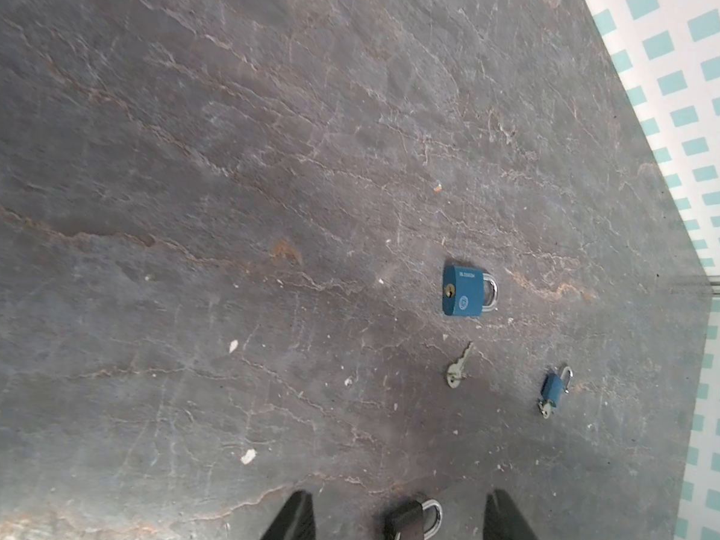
1. To tow the small blue padlock at (555, 386) toward the nearer side edge of the picture, do you pull it right?
yes
2. Suppose someone nudged the small blue padlock at (555, 386) farther from the gripper. In the camera's view, would it shift right or left?
right
